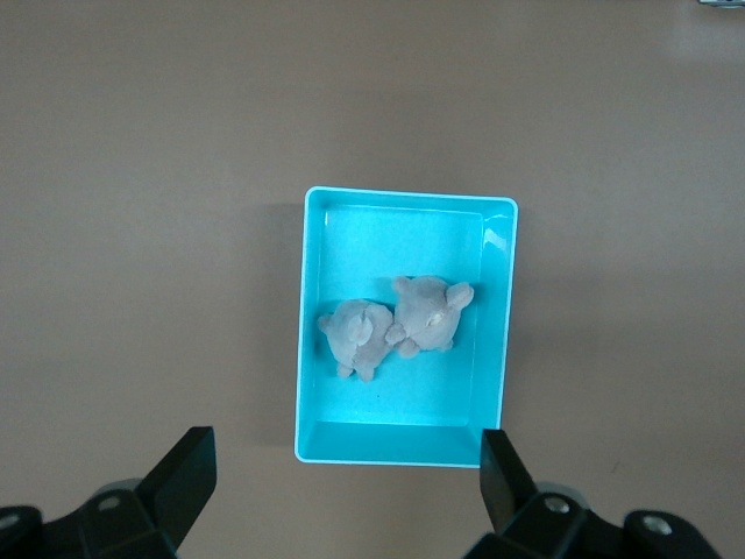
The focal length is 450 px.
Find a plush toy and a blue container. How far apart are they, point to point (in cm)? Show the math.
Plush toy: at (431, 305), depth ≈ 54.9 cm
Blue container: at (423, 412), depth ≈ 63.7 cm
Offset across the image ≈ 15.6 cm
Depth offset = 63.7 − 54.9 = 8.8 cm
Straight-line distance = √(offset across the image² + depth offset²) = √(15.6² + 8.8²) = 17.9 cm
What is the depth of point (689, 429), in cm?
65.8
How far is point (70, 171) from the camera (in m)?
0.589
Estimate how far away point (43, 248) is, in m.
0.595
